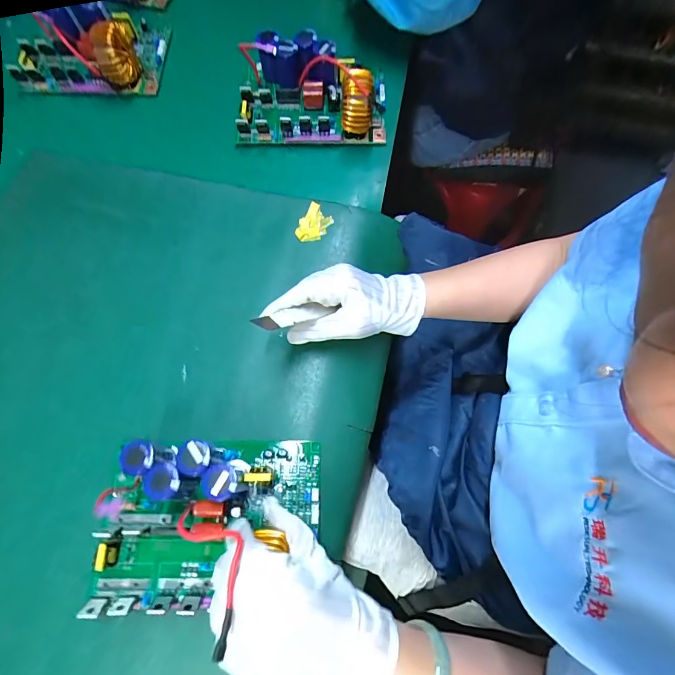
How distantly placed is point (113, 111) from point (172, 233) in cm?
21.3

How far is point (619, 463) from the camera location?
24.2 cm

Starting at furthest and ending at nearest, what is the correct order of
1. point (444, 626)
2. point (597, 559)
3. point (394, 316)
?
point (444, 626) → point (394, 316) → point (597, 559)

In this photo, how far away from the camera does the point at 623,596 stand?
0.21 meters

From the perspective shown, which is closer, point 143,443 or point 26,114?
point 143,443

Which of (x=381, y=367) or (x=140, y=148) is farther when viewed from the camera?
(x=140, y=148)

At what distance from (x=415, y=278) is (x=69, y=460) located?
0.40 metres

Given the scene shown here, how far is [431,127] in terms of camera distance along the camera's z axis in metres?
0.74

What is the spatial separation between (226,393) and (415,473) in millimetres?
239

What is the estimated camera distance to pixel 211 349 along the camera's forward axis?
41.5cm

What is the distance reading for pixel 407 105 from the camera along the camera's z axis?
0.68 metres

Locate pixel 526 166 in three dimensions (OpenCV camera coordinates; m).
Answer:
(0.377, -0.341, 0.758)

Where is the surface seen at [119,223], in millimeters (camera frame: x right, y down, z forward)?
(-263, -137, 458)

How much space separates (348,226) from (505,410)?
0.878ft

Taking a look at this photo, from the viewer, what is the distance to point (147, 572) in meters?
0.34

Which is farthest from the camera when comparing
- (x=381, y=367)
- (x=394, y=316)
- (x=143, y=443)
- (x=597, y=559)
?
(x=381, y=367)

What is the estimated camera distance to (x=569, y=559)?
248mm

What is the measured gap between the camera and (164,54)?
1.734 feet

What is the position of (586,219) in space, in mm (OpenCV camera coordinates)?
(969, -459, 1478)

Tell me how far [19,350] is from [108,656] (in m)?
0.30

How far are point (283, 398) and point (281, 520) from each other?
0.12 metres

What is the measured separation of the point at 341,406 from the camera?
1.290 feet

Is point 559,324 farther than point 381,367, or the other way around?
point 381,367
